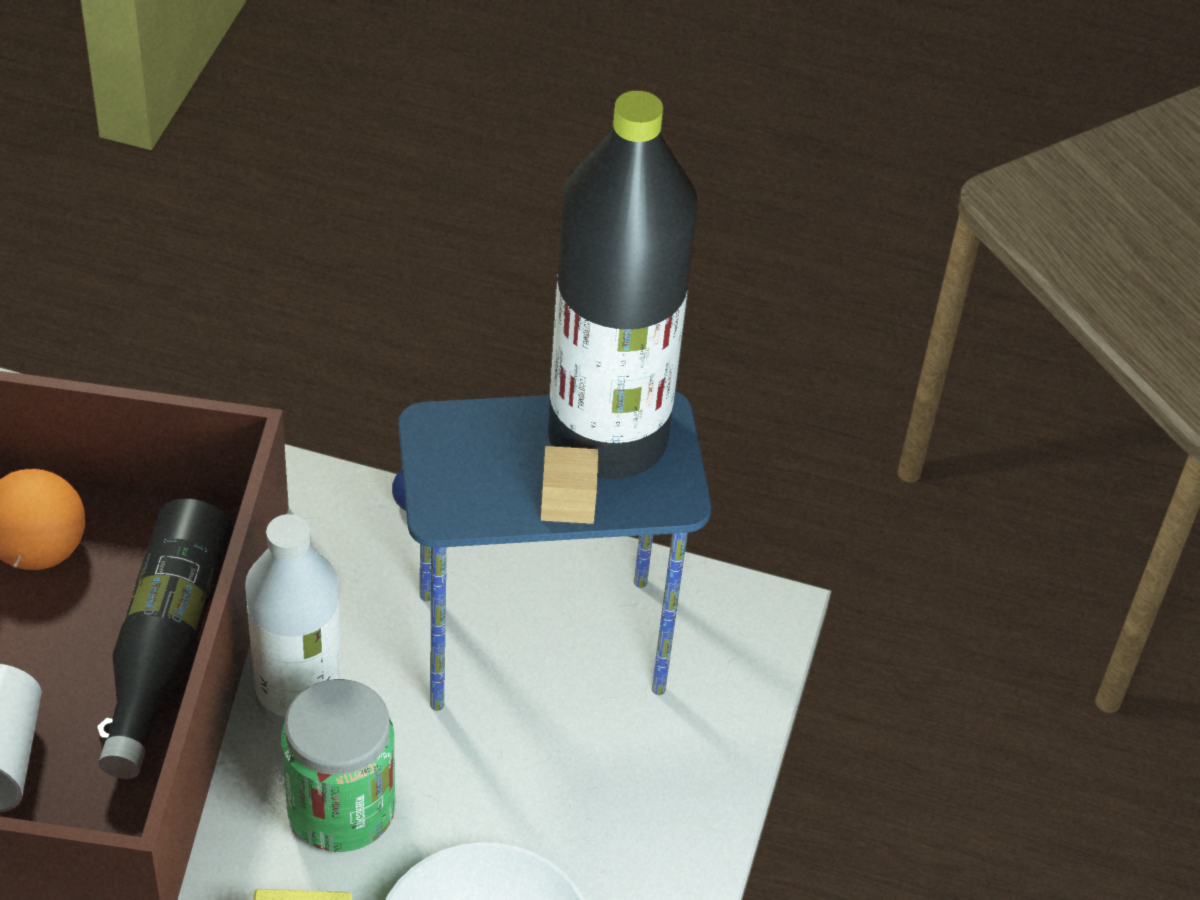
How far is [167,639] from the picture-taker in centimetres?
176.5

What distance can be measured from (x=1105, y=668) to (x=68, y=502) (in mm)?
1316

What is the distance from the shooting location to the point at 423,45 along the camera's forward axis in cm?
331.3

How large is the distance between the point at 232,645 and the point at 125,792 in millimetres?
132

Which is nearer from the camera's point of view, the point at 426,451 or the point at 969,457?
the point at 426,451

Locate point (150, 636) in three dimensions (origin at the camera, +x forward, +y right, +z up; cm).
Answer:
(176.2, -33.5, -13.9)

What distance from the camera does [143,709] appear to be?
1.739 metres

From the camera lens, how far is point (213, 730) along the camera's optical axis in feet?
5.701

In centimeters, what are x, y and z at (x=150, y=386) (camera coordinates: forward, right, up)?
(287.1, -54.6, 7.7)

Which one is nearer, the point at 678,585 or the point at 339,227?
the point at 678,585

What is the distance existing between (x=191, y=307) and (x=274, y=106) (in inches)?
15.31

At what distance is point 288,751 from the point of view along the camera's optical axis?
1.660 metres

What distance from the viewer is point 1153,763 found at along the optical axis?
8.529 feet

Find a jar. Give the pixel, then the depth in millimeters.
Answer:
(339, 765), 1637 millimeters

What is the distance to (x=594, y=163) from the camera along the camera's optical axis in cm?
150.5

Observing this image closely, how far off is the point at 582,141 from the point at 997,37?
0.650m

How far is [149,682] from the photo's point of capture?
5.739 feet

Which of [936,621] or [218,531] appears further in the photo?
[936,621]
